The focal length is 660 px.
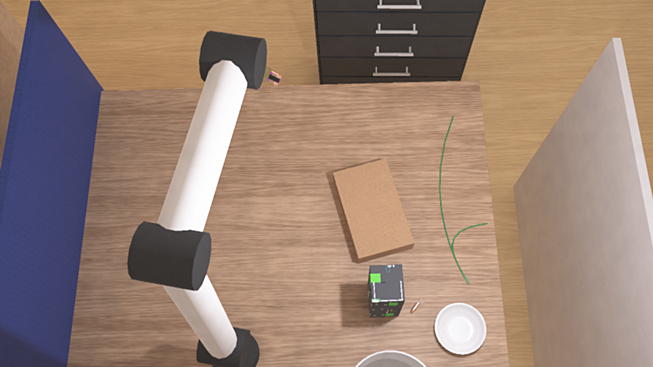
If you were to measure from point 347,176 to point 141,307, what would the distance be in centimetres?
58.8

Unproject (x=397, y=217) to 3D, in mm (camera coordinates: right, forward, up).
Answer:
(170, 1573, -81)

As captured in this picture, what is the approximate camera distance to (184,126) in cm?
173.5

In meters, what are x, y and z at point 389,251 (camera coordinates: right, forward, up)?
(0.150, 1.559, -0.162)

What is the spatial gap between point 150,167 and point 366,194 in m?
0.566

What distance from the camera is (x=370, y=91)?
1753 millimetres

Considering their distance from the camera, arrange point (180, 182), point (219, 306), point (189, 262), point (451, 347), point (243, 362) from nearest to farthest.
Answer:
point (189, 262)
point (180, 182)
point (219, 306)
point (243, 362)
point (451, 347)

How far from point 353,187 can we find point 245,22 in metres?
1.512

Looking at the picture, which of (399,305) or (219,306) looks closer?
(219,306)

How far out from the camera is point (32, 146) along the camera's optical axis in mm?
1379

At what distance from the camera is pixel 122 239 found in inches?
64.17

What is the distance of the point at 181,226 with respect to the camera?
91.5 centimetres

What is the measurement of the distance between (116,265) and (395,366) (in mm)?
713

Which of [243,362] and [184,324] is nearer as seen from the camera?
[243,362]

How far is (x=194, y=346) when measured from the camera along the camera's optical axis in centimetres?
153.1

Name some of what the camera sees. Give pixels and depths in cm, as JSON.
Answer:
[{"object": "box", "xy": [372, 210], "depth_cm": 158.1}, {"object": "bowl", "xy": [460, 328], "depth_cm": 152.1}]

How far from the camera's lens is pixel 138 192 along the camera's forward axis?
1.673m

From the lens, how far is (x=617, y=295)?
1.593 meters
